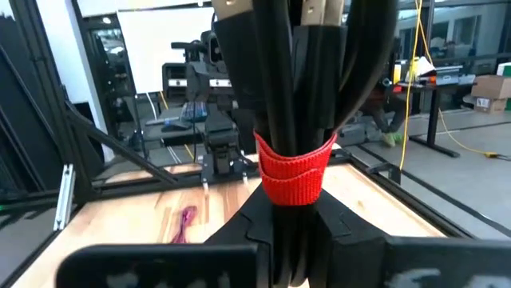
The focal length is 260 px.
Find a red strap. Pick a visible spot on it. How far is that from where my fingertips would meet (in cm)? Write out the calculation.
Where the fingertips would meet: at (285, 187), depth ≈ 10.9 cm
Red strap: at (291, 174), depth ≈ 7.1 cm
Ahead = object depth - fingertip depth = 7.1 - 10.9 = -3.8 cm
Right of the fingertips ≈ -0.2 cm
Down from the fingertips ≈ -1.0 cm
Total distance = √(ahead² + right² + down²) = √((-3.8)² + (-0.2)² + (-1.0)²) = 3.9 cm
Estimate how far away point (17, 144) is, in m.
2.177
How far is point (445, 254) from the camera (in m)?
0.035
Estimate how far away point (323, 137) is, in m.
0.072
